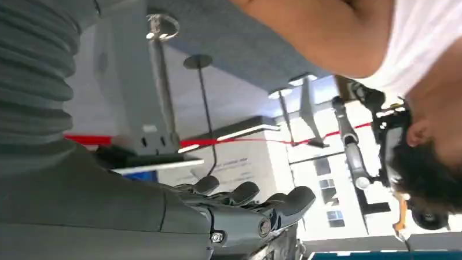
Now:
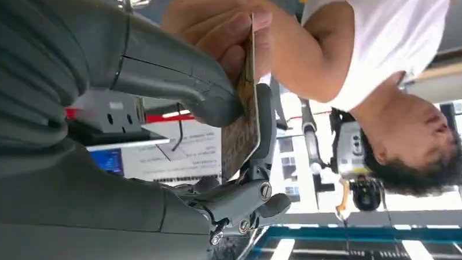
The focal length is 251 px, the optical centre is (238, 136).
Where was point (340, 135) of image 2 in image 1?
[386, 142]
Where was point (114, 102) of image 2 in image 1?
[147, 125]
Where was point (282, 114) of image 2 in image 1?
[317, 132]
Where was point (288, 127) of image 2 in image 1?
[324, 145]
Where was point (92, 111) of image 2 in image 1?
[126, 135]
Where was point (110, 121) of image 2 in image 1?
[144, 144]
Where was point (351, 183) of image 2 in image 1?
[407, 197]
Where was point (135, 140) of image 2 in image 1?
[168, 162]
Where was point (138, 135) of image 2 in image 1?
[172, 157]
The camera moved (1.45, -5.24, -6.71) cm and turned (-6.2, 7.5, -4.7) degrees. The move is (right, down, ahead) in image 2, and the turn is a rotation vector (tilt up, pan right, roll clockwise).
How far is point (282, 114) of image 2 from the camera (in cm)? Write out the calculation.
In image 1: (317, 132)
Lens distortion: small
With the camera's turn undone = (317, 132) rotated by (6.2, -7.5, 4.7) degrees = (284, 110)
Disparity in y = 110 − 114 = -4 px, too small to triangulate
Depth by eye ≈ 367.0 cm
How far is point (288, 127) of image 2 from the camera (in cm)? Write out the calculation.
In image 1: (324, 145)
Lens distortion: small
With the camera's turn undone = (324, 145) rotated by (6.2, -7.5, 4.7) degrees = (289, 123)
Disparity in y = 123 − 127 = -4 px, too small to triangulate
Depth by eye ≈ 369.7 cm
